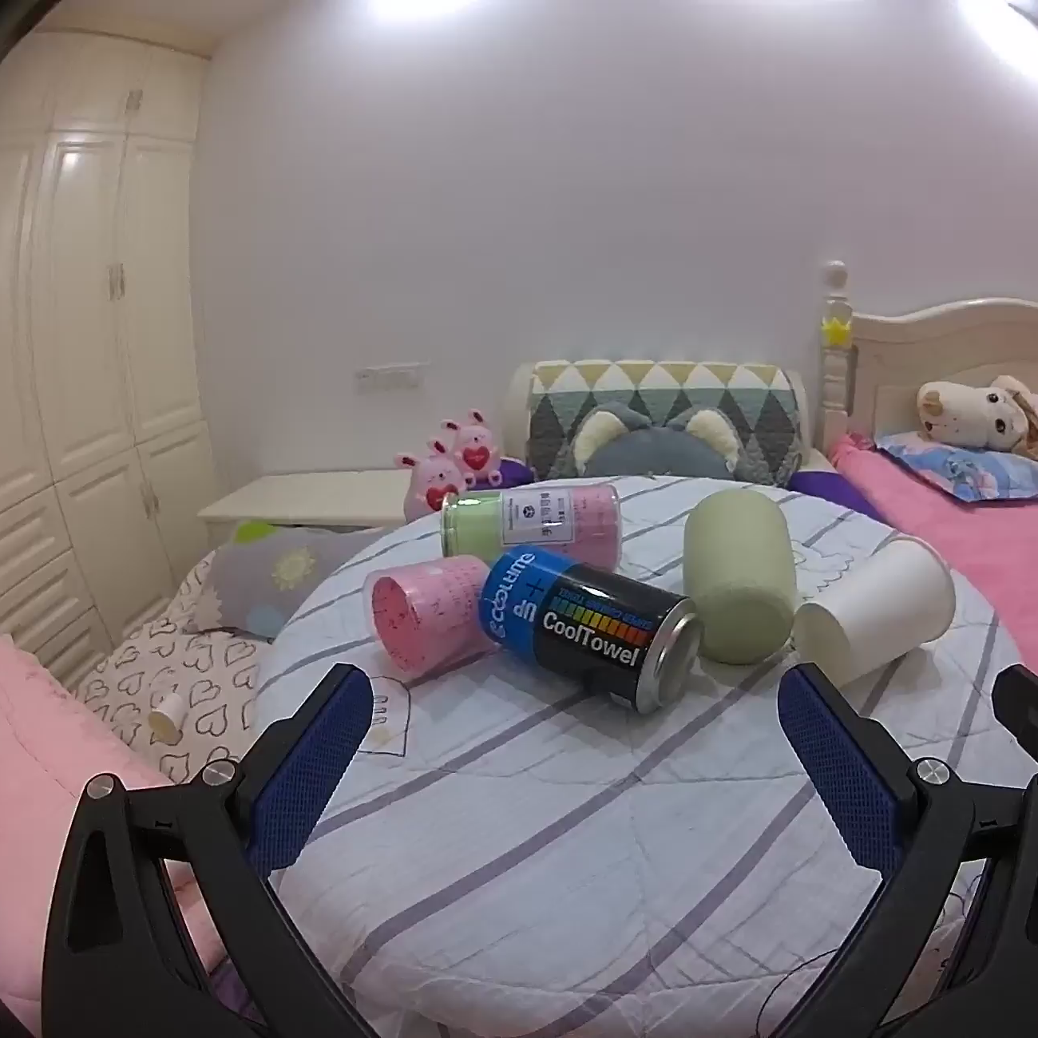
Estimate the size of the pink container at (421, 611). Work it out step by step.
Physical span ≈ 5.9 cm
Edge pixels: (422, 563), (444, 665)
Span in pixels = √((444 − 422)² + (665 − 563)²) = 104 px
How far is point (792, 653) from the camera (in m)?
0.274
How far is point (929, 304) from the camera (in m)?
1.024
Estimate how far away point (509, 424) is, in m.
1.212
